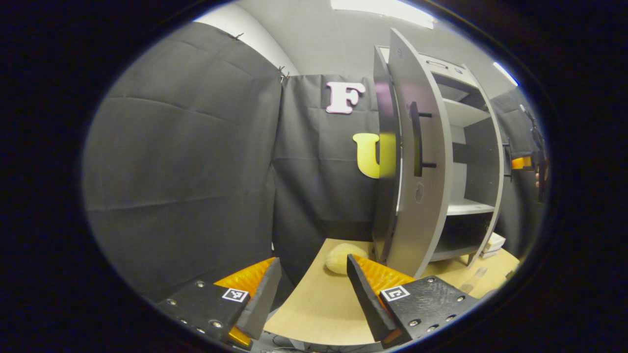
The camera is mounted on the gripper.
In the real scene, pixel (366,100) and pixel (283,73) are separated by 761 millimetres, point to point.
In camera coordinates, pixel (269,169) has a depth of 943 millimetres.
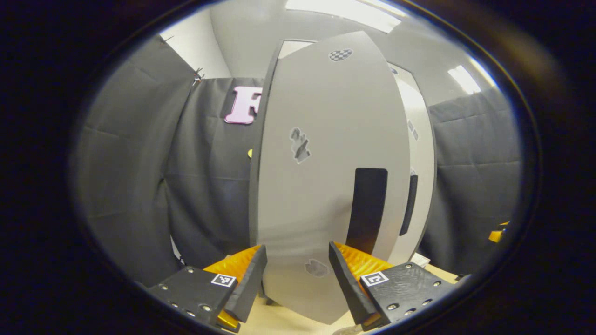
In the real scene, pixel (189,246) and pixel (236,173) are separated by 648 millimetres, point to point.
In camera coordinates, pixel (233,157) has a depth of 763 millimetres.
